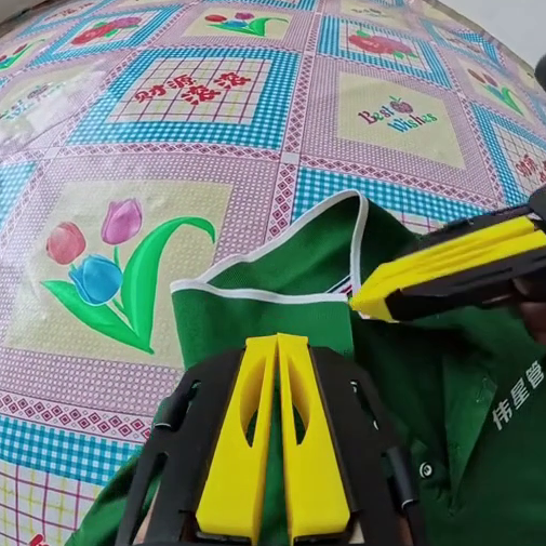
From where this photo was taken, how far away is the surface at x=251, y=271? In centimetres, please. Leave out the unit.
27
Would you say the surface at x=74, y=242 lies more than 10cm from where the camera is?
Yes.
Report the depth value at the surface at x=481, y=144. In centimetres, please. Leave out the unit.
43
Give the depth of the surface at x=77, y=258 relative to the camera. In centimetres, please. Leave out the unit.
26
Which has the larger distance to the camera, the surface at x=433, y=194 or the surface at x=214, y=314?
surface at x=433, y=194
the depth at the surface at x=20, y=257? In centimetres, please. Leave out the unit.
26
